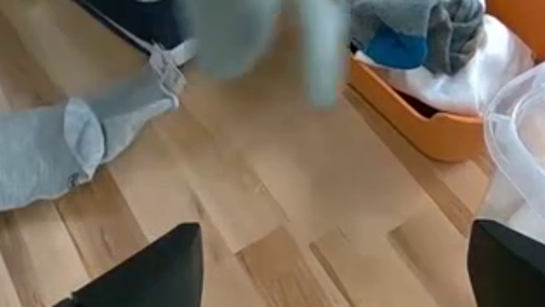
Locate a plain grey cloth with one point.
x=11, y=155

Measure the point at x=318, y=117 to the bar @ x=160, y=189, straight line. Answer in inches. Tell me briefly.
I can't find the bar in this picture.

